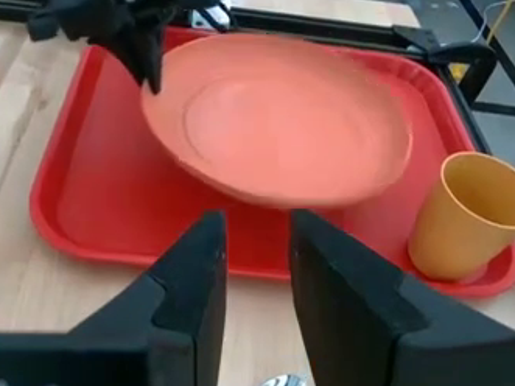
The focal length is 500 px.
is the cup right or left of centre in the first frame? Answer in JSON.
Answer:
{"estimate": "right"}
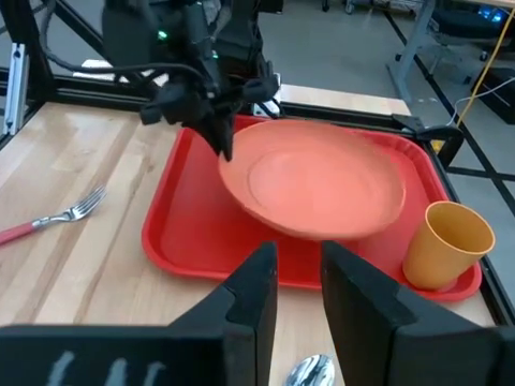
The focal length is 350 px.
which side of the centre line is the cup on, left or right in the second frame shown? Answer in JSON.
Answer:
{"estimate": "right"}
